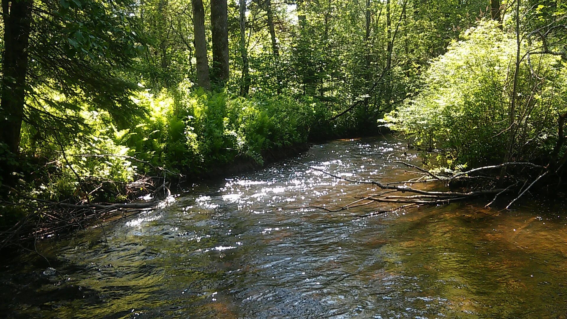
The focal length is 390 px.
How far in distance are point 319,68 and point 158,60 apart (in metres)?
8.53

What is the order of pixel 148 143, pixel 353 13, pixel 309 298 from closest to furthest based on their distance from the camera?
1. pixel 309 298
2. pixel 148 143
3. pixel 353 13

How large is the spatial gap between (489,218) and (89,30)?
6319 mm

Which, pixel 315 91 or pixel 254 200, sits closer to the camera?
pixel 254 200

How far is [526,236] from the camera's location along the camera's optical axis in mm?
5406

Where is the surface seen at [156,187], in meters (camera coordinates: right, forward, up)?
(-2.79, 8.65, -0.62)

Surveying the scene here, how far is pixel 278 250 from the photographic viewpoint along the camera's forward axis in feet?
17.7

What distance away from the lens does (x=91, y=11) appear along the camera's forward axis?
4.91 meters

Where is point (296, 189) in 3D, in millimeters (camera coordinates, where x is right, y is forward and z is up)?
(287, 9031, -693)

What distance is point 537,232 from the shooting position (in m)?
5.50

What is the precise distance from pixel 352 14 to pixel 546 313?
1099 inches

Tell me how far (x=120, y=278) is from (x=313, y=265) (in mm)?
2292

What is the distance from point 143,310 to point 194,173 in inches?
251

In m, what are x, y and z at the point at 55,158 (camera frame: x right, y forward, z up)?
(-3.89, 6.74, 0.02)

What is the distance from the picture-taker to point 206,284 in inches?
173

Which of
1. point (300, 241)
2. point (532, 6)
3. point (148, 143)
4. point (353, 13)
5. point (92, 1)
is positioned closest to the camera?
point (92, 1)

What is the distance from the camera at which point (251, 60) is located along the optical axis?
19062 mm

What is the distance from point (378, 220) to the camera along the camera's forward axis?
21.5 ft

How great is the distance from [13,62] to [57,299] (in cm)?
362

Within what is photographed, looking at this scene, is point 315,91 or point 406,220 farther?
point 315,91

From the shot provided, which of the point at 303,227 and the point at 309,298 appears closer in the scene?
the point at 309,298

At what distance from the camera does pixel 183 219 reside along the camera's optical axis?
22.7 ft

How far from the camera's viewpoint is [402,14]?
23250 mm
